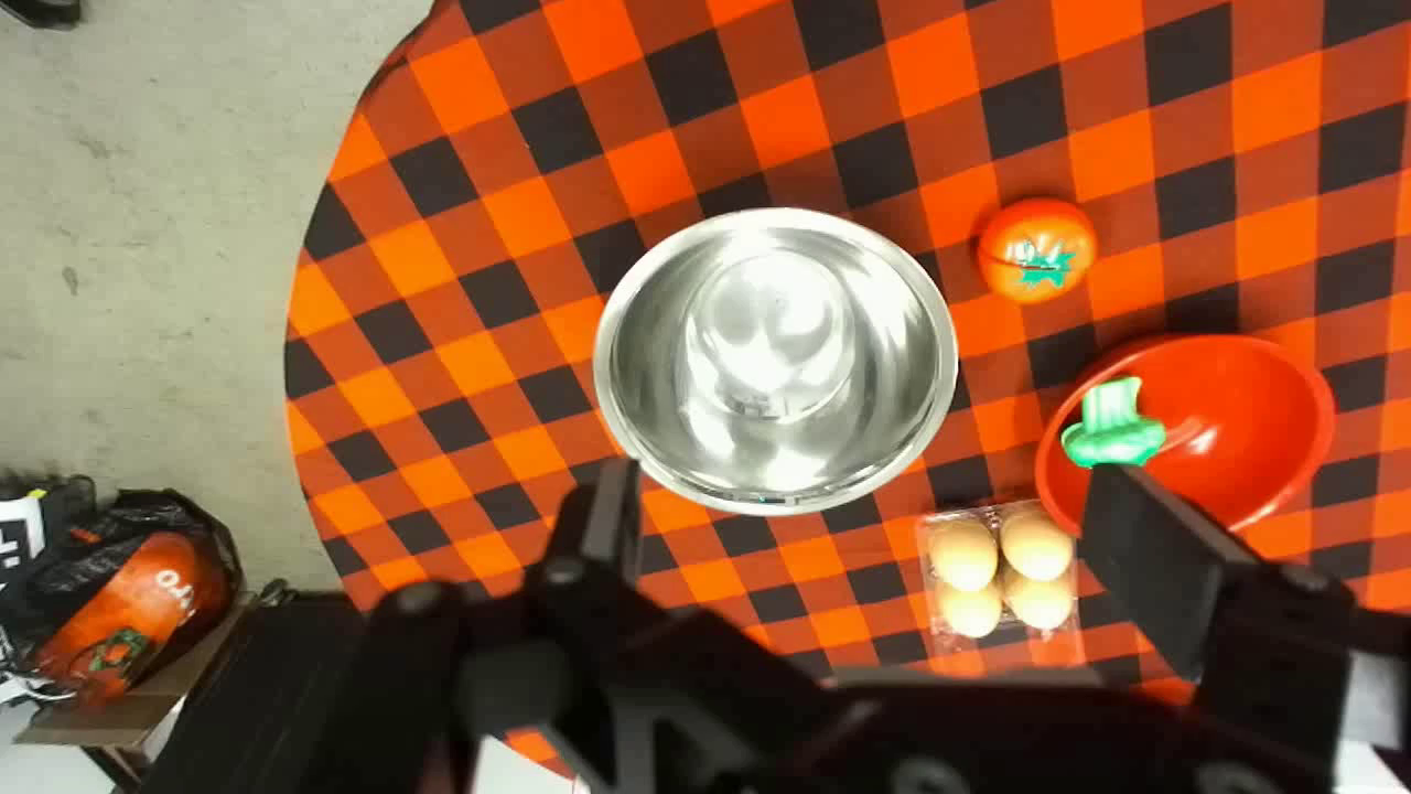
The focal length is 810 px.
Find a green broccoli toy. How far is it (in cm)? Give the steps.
Pixel: (1113, 426)
Endpoints: (1066, 453), (1140, 414)
Apparent size = √((1140 − 1066)² + (453 − 414)²) = 84 px
Physical size ≈ 5.3 cm
Depth = focal length × physical size / apparent size = 810 × 5.3 / 84 = 51.1 cm
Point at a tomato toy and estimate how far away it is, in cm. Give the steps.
Pixel: (1036, 249)
Endpoints: (1020, 202), (1054, 296)
Apparent size = √((1054 − 1020)² + (296 − 202)²) = 100 px
Physical size ≈ 5.6 cm
Depth = focal length × physical size / apparent size = 810 × 5.6 / 100 = 45.4 cm
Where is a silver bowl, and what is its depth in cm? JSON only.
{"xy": [772, 330], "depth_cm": 51.3}
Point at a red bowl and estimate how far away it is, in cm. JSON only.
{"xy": [1257, 419], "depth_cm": 51.1}
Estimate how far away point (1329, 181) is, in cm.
44.6
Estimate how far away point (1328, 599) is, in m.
0.112
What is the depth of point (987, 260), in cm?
45.7
